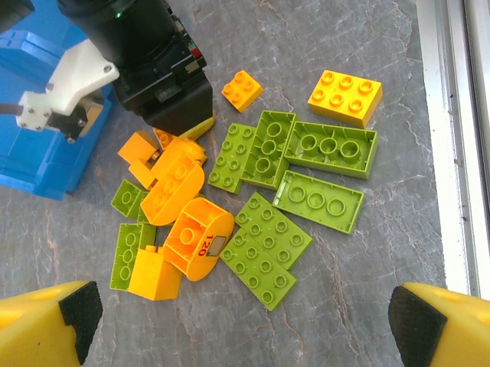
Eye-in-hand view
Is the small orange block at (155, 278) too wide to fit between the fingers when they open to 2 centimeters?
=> Yes
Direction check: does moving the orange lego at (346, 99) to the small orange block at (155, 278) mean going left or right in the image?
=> Left
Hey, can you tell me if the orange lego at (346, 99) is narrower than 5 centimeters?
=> Yes
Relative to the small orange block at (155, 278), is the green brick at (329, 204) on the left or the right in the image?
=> Right
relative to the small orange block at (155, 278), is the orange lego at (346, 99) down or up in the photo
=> Up
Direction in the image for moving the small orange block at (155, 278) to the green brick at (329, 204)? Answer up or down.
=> Up
